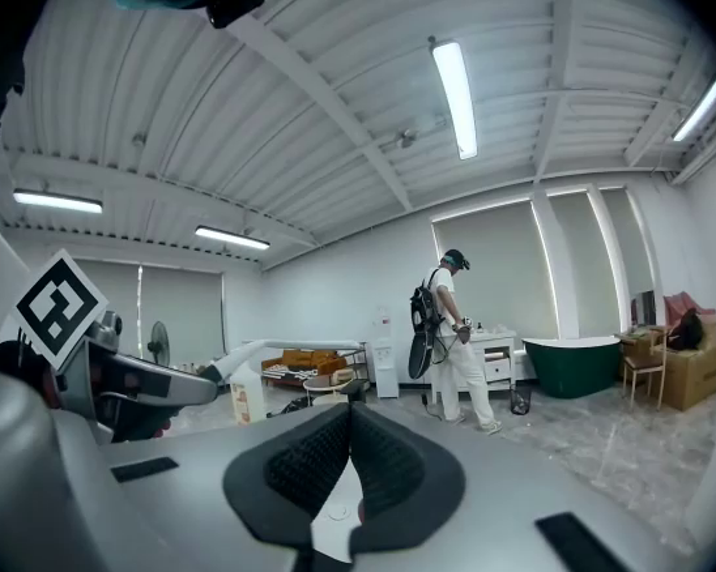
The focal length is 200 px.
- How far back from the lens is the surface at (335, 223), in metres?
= 3.808
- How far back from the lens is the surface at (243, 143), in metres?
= 1.718
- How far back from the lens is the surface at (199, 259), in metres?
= 3.841
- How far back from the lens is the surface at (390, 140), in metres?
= 1.907
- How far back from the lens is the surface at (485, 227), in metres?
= 2.912
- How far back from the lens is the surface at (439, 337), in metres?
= 1.761
